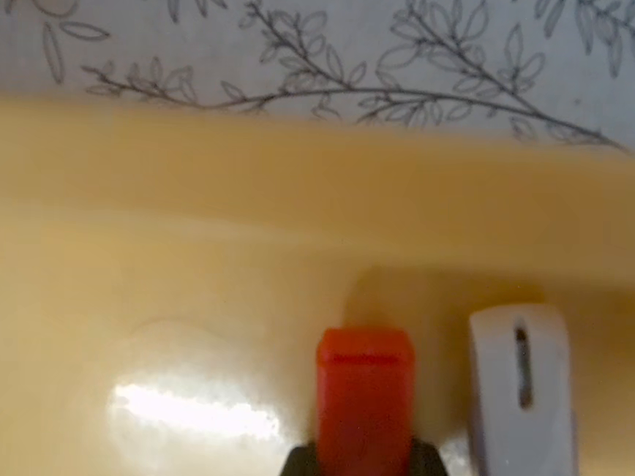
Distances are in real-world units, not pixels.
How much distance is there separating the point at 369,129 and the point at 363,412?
0.046 m

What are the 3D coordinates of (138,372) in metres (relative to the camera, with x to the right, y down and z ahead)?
(-0.035, 0.025, 0.105)

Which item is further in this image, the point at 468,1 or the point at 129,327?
the point at 129,327

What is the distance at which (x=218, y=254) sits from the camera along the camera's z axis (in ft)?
0.312

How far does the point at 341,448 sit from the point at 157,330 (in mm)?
41

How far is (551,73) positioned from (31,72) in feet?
0.308

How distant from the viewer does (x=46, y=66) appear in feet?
0.305

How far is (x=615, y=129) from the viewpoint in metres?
0.080

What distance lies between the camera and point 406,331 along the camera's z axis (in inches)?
3.69

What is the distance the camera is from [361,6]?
81 mm

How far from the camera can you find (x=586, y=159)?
3.25 inches

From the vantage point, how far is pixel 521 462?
0.288 ft

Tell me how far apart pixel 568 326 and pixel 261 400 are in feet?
0.200

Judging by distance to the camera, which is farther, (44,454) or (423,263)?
(44,454)

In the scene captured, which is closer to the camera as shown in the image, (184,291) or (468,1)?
(468,1)

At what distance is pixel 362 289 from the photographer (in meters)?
0.093

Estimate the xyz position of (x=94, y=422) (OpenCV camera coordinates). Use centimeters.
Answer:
(-4.5, 3.5, 11.0)

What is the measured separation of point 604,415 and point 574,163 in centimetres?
4.6

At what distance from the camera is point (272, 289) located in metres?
0.096

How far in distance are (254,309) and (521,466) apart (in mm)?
55

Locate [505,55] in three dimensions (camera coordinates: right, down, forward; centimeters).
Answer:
(3.3, -3.0, 8.0)
